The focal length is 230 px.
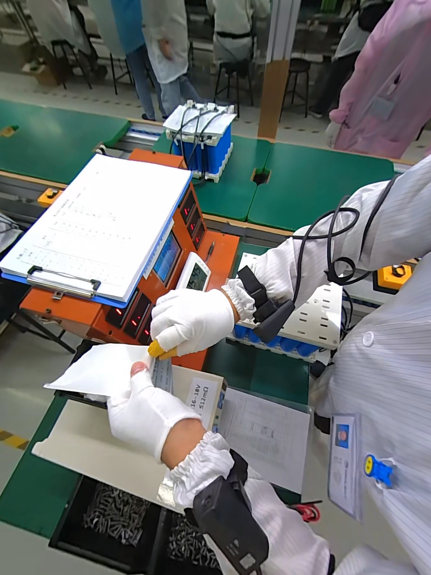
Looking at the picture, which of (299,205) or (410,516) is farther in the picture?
(299,205)

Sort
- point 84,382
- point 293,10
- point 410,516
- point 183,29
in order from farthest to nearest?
point 183,29 > point 293,10 > point 84,382 > point 410,516

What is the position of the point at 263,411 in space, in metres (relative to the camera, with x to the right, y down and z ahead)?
(0.117, 0.293, 0.537)

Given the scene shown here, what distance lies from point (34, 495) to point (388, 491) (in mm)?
654

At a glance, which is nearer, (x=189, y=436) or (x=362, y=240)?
(x=189, y=436)

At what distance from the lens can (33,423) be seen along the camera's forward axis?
53.15 inches

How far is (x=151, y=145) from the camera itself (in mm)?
1150

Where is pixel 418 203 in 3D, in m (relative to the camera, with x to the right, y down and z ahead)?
(0.224, -0.092, 0.243)

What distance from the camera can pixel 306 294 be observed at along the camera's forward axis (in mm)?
350

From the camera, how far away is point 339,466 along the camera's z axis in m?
0.271

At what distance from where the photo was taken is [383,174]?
0.942 m

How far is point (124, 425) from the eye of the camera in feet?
0.832

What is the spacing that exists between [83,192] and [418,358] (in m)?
0.560

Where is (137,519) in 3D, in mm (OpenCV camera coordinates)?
(-147, 447, 449)

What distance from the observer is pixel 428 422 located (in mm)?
179

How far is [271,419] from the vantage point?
528mm

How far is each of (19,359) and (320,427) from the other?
1749mm

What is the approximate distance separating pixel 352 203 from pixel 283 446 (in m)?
0.509

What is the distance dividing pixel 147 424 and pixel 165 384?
0.086 metres

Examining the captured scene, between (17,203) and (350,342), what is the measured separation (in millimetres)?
1976

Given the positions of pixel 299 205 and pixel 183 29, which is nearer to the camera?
pixel 299 205

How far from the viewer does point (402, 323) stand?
9.65 inches

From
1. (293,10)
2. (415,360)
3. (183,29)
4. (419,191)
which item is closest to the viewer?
(415,360)
